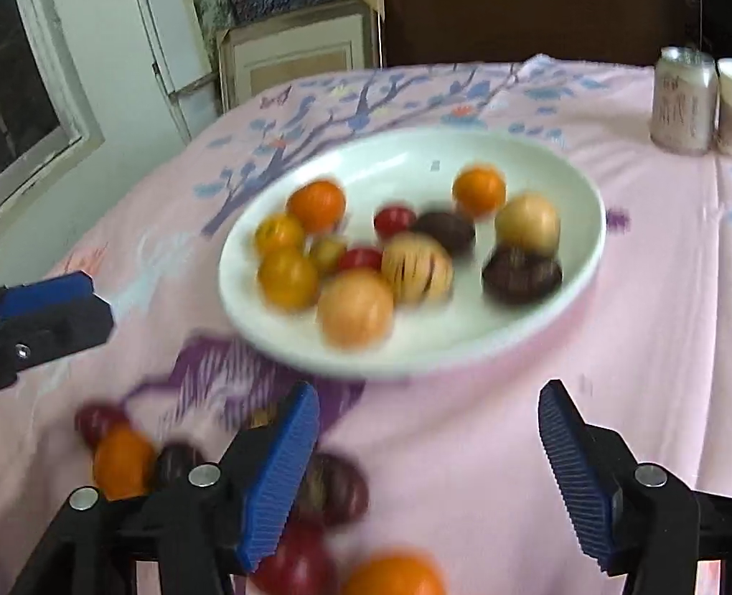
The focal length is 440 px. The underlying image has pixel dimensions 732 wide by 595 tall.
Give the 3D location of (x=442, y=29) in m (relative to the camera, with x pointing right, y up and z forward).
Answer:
(0.186, 0.729, 1.030)

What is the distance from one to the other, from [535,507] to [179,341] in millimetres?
252

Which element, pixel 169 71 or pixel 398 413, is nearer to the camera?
pixel 398 413

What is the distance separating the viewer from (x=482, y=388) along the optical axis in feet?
0.70

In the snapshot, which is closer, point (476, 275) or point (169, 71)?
point (476, 275)

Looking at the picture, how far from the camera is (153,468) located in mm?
194

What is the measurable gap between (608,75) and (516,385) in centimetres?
47.5

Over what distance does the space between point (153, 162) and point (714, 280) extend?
1.54 metres

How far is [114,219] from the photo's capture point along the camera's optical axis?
48.0 cm

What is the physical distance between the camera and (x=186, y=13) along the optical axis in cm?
123.0

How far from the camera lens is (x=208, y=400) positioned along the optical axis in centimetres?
25.3

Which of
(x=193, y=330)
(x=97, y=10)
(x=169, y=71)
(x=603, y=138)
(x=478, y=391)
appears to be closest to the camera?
(x=478, y=391)

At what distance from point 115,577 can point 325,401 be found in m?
0.17

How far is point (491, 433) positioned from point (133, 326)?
0.28 m

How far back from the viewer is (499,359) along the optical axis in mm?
222

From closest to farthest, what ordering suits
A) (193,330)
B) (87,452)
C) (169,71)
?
(87,452), (193,330), (169,71)

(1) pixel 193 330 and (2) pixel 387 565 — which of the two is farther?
(1) pixel 193 330

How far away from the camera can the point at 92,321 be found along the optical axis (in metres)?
0.14

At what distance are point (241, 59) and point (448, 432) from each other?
1496mm

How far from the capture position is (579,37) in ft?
2.86

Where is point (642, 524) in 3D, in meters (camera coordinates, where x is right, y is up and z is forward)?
(0.048, -0.042, 0.060)

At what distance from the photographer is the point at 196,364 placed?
0.28 metres

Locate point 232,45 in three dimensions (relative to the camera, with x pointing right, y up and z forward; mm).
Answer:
(-492, 854, 1306)
